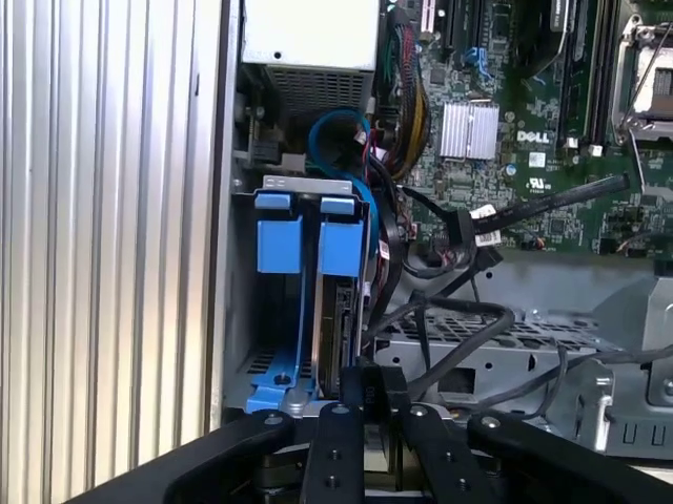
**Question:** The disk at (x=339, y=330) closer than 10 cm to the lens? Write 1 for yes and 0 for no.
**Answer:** 0

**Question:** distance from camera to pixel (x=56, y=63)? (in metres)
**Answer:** Maybe 0.347 m.

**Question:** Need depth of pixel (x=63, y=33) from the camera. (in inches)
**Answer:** It's about 13.6 in away.

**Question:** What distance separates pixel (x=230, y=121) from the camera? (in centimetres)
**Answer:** The depth is 18.8 cm.

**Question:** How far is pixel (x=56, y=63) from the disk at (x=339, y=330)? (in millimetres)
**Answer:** It comes to 339 mm.

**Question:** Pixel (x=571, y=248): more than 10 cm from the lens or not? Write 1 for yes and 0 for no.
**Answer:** 1

